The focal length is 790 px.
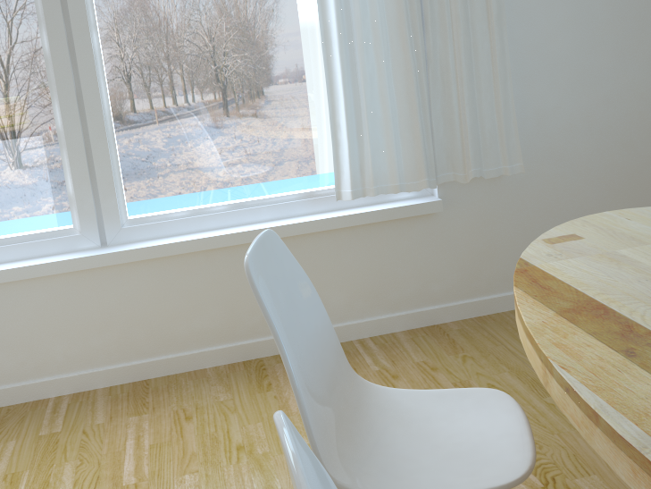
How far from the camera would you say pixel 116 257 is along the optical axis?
9.89 feet

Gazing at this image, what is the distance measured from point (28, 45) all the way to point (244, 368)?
4.91 feet

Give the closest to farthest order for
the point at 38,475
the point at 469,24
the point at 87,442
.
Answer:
the point at 38,475, the point at 87,442, the point at 469,24

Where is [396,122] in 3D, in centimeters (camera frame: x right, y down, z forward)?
(28, -47, 306)

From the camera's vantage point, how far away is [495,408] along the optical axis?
5.54 feet

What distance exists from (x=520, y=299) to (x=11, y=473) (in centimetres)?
185

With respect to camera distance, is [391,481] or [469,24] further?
[469,24]

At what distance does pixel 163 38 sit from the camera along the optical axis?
299 cm

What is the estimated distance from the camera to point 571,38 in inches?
128

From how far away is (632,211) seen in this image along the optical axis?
6.80 ft

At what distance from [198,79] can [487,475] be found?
2.07 m

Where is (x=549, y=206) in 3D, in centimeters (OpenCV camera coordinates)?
(96, -17, 341)

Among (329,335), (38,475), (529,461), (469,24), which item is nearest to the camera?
(529,461)

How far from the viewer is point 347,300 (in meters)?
3.31

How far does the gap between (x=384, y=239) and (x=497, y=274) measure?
0.54 meters

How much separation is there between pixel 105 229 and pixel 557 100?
1931 mm

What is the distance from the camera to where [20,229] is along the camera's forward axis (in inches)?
120

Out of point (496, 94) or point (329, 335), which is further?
point (496, 94)

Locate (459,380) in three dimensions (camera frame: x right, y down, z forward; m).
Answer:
(0.48, 0.48, 2.89)

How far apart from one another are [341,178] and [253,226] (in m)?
0.40

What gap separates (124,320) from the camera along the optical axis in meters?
3.13

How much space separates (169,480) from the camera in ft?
8.07

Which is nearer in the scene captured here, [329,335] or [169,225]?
[329,335]
